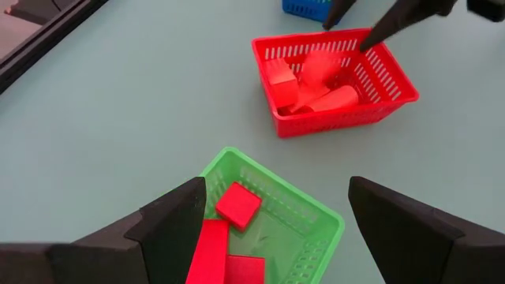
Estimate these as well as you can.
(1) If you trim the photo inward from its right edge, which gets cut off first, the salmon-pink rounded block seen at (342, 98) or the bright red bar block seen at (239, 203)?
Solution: The salmon-pink rounded block
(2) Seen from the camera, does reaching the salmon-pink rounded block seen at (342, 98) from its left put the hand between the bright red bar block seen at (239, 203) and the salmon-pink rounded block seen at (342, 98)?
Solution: Yes
